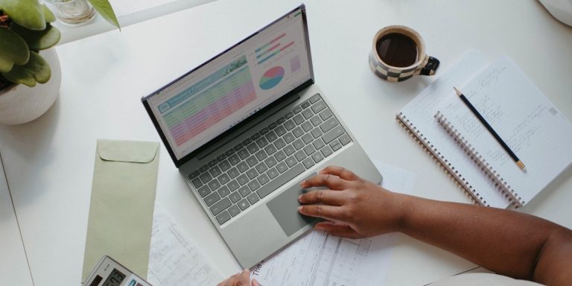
* **point-to-point distance the checkered ceramic mug seen at (400,54)–the laptop seen at (255,136):** 27.3cm
* **viewer distance to the manila envelope:** 116.3cm
* **the checkered ceramic mug z distance from camera:** 124.8cm
